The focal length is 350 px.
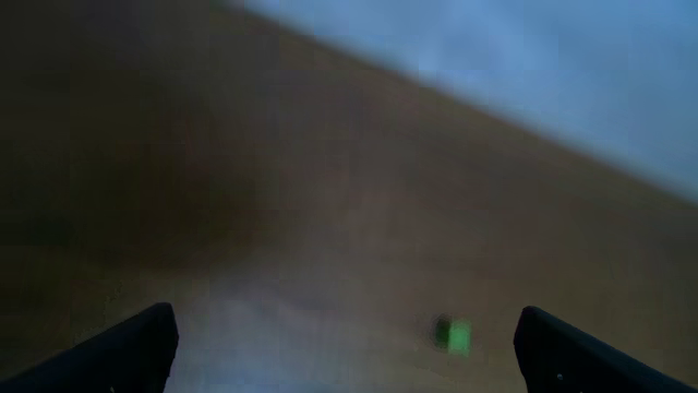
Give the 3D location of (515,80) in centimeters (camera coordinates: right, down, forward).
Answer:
(27.3, -18.4, 55.1)

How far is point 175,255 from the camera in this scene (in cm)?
35.3

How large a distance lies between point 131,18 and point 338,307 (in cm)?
42.2

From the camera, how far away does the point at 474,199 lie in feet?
1.673

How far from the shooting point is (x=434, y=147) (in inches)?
20.32

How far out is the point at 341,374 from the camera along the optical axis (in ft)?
1.206

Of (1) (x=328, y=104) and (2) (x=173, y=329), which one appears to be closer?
(2) (x=173, y=329)

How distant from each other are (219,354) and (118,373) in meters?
0.289

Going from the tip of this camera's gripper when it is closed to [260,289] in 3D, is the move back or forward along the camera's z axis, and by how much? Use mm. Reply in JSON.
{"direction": "forward", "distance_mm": 273}

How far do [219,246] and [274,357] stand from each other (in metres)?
0.126

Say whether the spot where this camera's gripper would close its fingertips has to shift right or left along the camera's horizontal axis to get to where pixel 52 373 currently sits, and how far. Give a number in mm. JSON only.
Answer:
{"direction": "left", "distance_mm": 53}

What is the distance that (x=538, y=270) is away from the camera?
50.5 centimetres

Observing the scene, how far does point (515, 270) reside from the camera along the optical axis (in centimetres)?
49.2

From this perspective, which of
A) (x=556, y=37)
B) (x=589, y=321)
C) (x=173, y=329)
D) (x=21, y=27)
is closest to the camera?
(x=173, y=329)

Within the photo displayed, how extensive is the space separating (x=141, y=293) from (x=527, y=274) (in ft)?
1.578

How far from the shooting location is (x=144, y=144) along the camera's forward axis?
380mm

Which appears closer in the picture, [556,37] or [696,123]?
[556,37]

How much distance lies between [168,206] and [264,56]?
23.6 cm

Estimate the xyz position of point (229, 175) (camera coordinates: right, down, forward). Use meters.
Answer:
(-0.126, -0.025, 0.400)

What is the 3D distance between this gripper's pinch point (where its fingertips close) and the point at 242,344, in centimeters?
28.9

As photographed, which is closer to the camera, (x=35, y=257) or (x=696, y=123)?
(x=35, y=257)

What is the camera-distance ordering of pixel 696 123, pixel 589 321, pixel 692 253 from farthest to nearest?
1. pixel 692 253
2. pixel 696 123
3. pixel 589 321

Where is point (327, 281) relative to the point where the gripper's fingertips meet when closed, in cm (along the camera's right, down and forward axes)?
(-1.5, 5.8, 30.1)

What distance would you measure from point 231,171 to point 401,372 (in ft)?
0.964

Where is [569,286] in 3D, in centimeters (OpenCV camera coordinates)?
(33.6, 13.1, 51.5)

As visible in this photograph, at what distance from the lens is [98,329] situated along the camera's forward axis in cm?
31.2

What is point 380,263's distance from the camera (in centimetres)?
42.7
